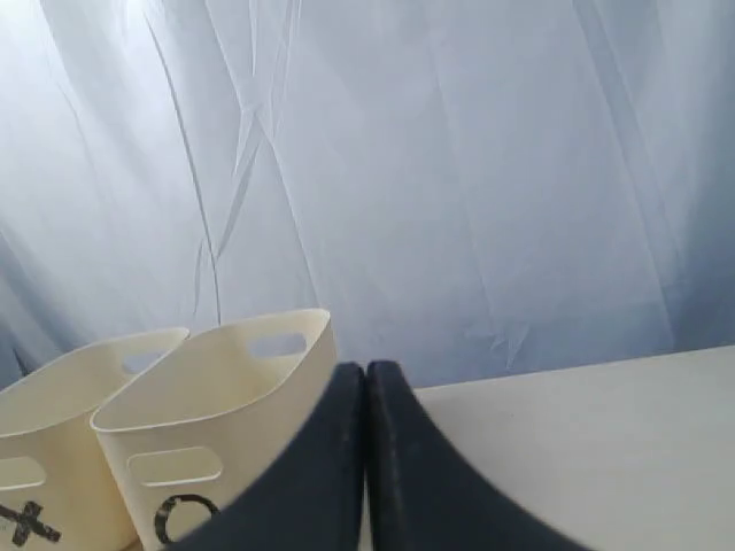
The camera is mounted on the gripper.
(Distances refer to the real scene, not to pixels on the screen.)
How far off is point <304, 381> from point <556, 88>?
approx. 47.1 centimetres
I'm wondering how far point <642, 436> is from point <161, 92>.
approx. 73.6 centimetres
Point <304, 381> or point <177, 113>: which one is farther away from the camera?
point <177, 113>
